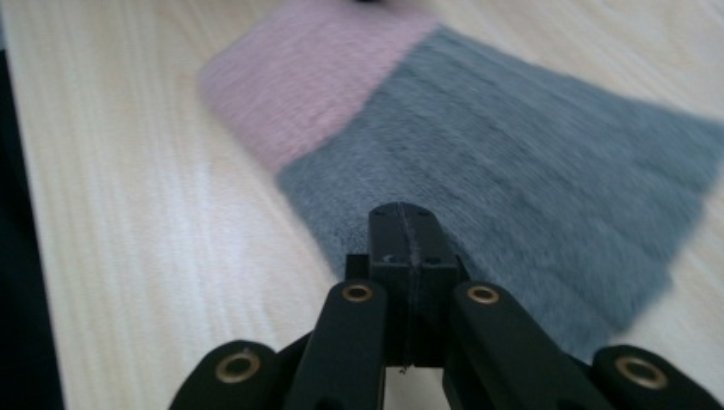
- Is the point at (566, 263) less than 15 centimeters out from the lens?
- Yes
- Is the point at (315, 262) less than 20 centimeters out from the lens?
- Yes
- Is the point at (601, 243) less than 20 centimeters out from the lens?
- Yes
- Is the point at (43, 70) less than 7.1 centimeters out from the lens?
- No
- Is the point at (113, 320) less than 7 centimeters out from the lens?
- No
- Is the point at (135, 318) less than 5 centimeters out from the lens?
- No
